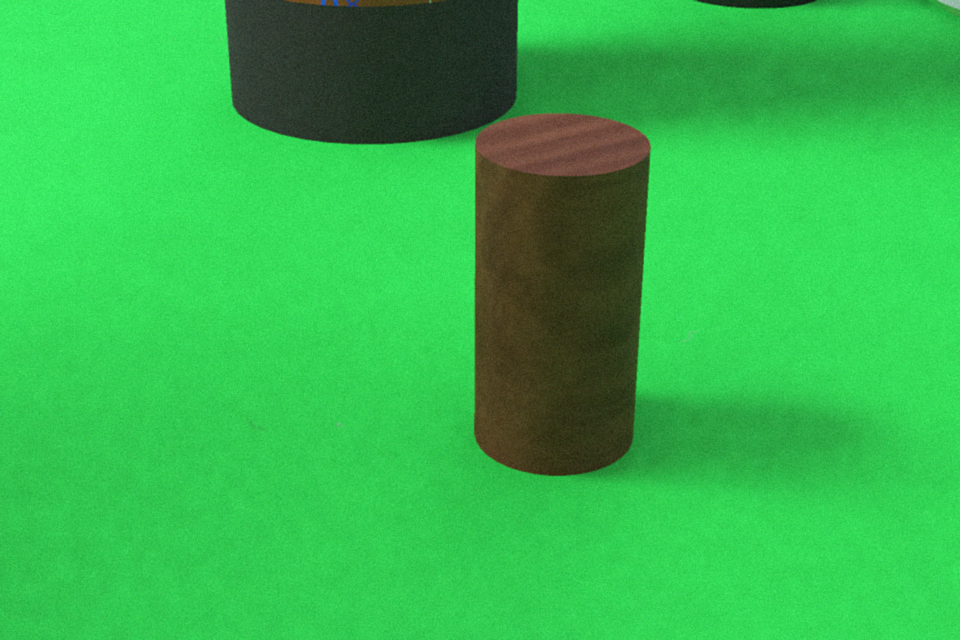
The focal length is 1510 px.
The camera is separated from the cylinder at (x=558, y=290) by 10 inches.
The camera is separated from pixel (x=172, y=554) by 10 inches.
The depth of pixel (x=684, y=585) is 10 inches.
The camera is separated from pixel (x=647, y=353) by 13 inches.
Pixel (x=754, y=241) lies at a distance from the cylinder at (x=558, y=290) of about 5 inches.
From the viewpoint, pixel (x=757, y=0) is farther than pixel (x=754, y=241) by approximately 7 inches.
